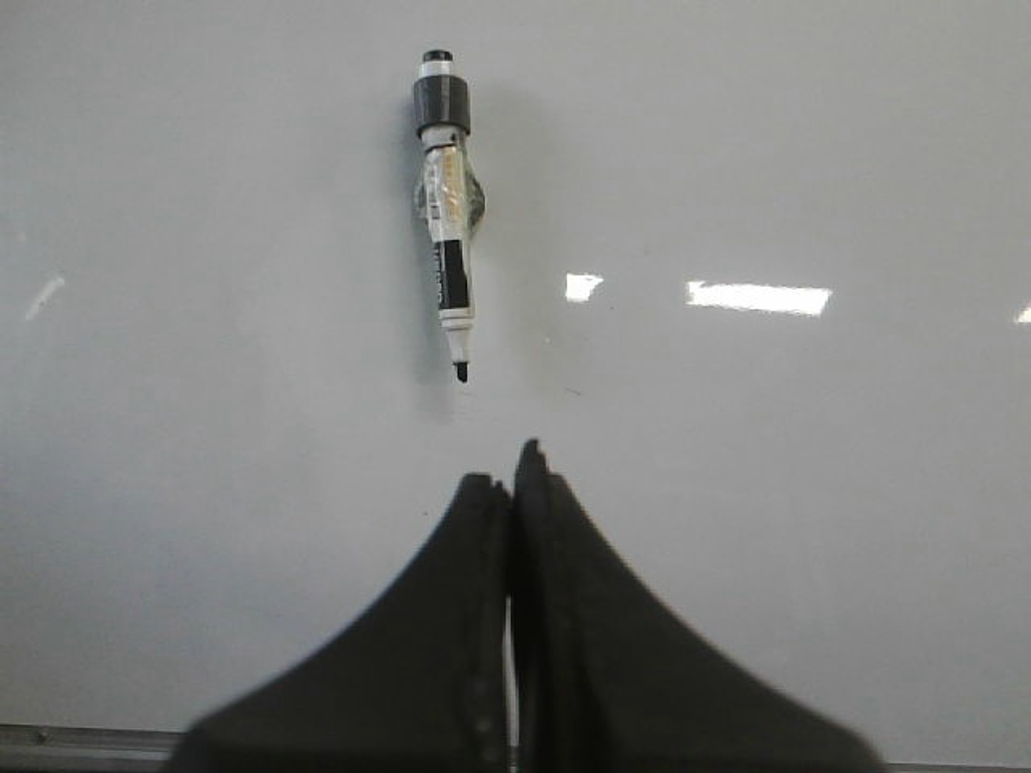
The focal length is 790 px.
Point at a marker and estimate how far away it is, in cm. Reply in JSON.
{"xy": [447, 210], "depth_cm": 32.5}
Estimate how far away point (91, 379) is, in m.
0.352
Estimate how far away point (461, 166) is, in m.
0.330
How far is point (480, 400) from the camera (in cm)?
35.5
